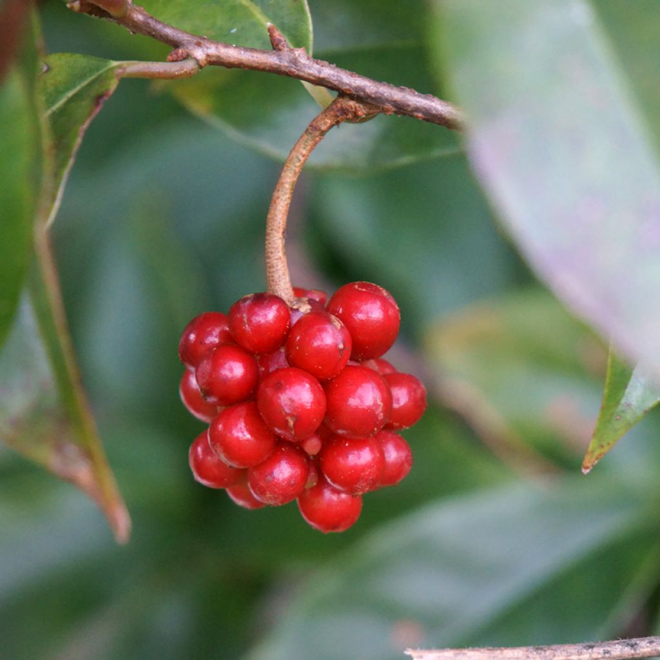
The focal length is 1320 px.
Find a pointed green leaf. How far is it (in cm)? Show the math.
Position in the image: (70, 112)
Edges: (46, 223), (83, 55)
Size in the image = √((83 − 46)² + (223 − 55)²) = 172 px
Actual size ≈ 1.9 cm
Depth = focal length × actual size / size in the image = 1320 × 1.9 / 172 = 14.6 cm
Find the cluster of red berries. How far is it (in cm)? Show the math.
Position in the image: (300, 401)
Edges: (194, 318), (401, 479)
Size in the image = √((401 − 194)² + (479 − 318)²) = 262 px
Actual size ≈ 2.9 cm
Depth = focal length × actual size / size in the image = 1320 × 2.9 / 262 = 14.6 cm
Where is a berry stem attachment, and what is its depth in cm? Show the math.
Position in the image: (290, 181)
Edges: (268, 290), (341, 93)
Size in the image = √((341 − 268)² + (290 − 93)²) = 210 px
Actual size ≈ 2.3 cm
Depth = focal length × actual size / size in the image = 1320 × 2.3 / 210 = 14.5 cm
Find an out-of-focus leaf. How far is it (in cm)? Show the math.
Position in the image: (294, 109)
Edges: (164, 85), (455, 135)
Size in the image = √((455 − 164)² + (135 − 85)²) = 295 px
Actual size ≈ 4.0 cm
Depth = focal length × actual size / size in the image = 1320 × 4.0 / 295 = 17.9 cm
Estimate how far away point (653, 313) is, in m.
0.111
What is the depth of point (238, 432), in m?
0.144
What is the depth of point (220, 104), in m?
0.181
